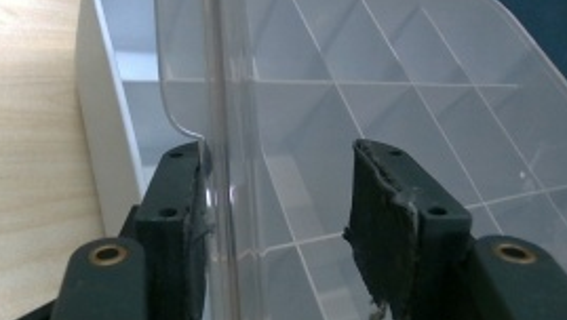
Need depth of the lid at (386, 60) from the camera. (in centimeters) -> 30.2 cm
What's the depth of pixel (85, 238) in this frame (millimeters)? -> 198 mm
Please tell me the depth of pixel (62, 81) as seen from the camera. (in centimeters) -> 23.3 cm
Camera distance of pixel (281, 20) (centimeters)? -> 27.5 cm
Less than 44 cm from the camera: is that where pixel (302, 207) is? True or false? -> True
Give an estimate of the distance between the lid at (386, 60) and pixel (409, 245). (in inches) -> 9.6 in
